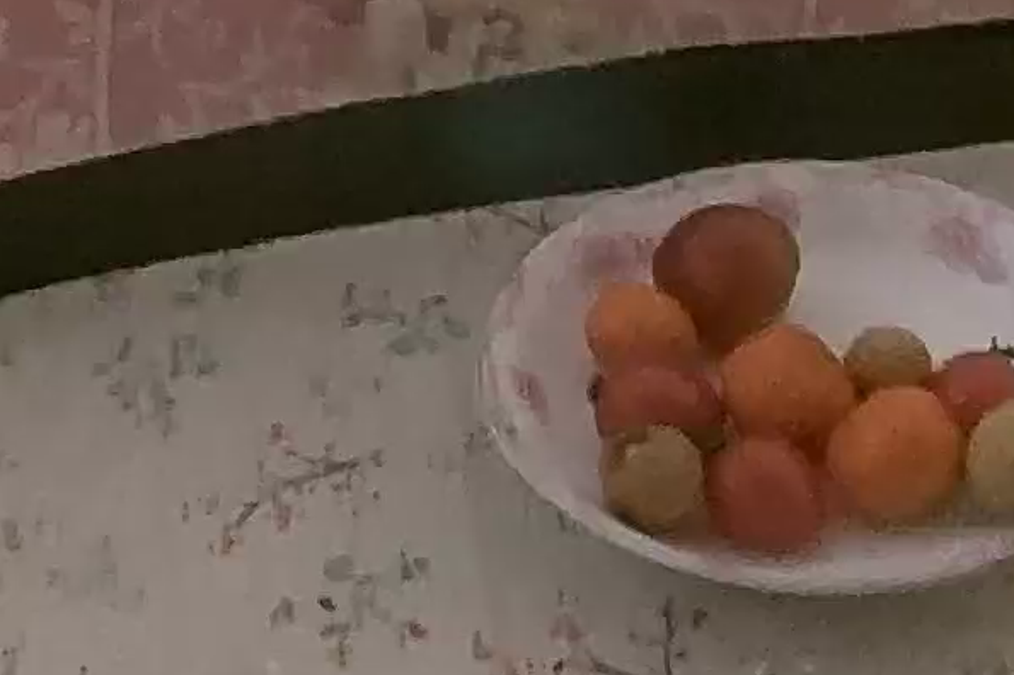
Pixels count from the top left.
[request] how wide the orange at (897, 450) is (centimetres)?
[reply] Around 3.4 cm.
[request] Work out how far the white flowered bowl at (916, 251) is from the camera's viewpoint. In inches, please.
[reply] Around 15.4 in.
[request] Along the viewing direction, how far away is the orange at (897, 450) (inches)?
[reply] Around 12.1 in.
